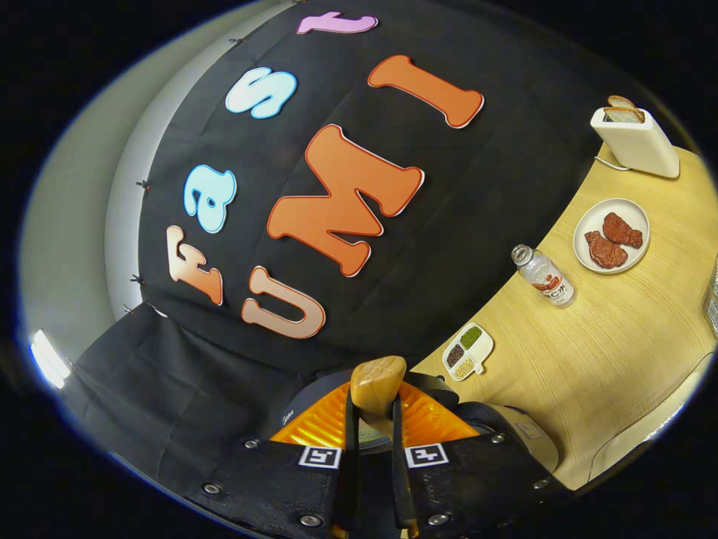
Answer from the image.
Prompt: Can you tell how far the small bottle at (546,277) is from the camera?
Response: The small bottle at (546,277) sits about 32.1 cm away.

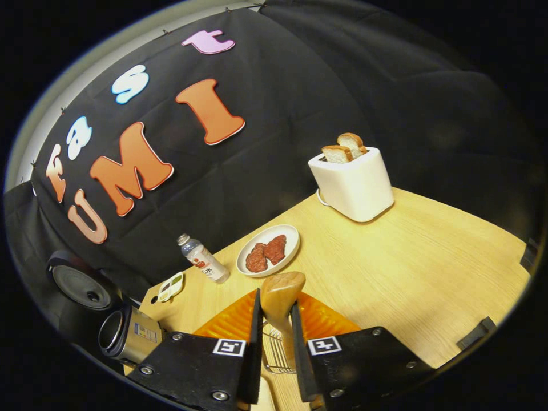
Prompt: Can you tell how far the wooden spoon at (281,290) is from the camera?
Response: The wooden spoon at (281,290) sits about 10.8 cm away.

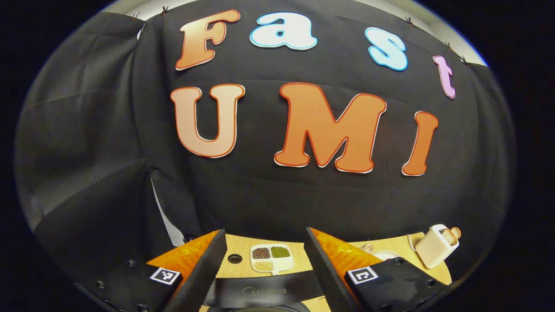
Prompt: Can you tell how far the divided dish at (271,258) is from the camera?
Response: The divided dish at (271,258) sits about 48.9 cm away.

